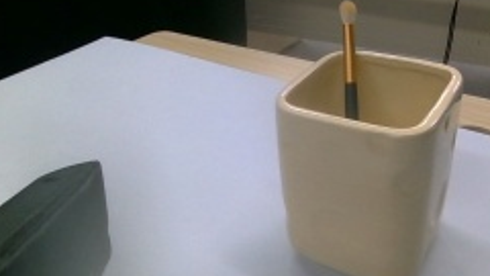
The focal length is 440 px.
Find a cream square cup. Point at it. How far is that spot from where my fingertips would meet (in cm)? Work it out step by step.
Where the fingertips would meet: at (309, 182), depth ≈ 11.2 cm
Cream square cup: at (366, 172), depth ≈ 20.7 cm
Forward = object depth - fingertip depth = 20.7 - 11.2 = 9.5 cm
Right of the fingertips ≈ 3.4 cm
Down from the fingertips ≈ 0.3 cm
Distance = sqrt(forward^2 + right^2 + down^2) = sqrt(9.5^2 + 3.4^2 + 0.3^2) = 10.1 cm
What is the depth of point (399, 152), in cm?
19.5
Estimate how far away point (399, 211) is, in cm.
21.4
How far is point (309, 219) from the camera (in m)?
0.249
